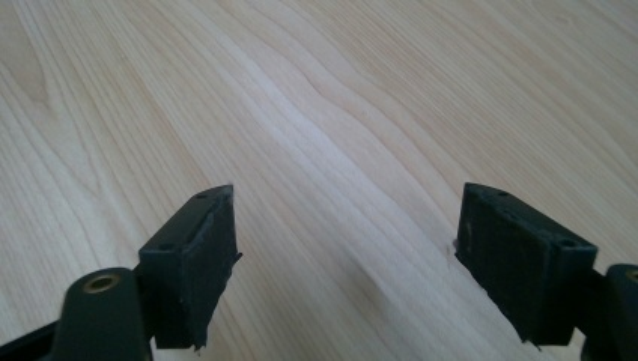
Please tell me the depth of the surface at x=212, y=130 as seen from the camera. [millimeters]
The camera is 154 millimeters from the surface at x=212, y=130.
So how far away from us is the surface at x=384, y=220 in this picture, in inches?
It's roughly 5.9 inches from the lens.
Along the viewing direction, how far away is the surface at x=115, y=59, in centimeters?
The surface at x=115, y=59 sits about 16.2 centimeters away.
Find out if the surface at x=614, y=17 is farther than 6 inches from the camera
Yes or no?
Yes.
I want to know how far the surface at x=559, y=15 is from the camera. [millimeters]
I'd say 238 millimeters.
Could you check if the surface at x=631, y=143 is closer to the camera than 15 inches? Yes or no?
Yes.
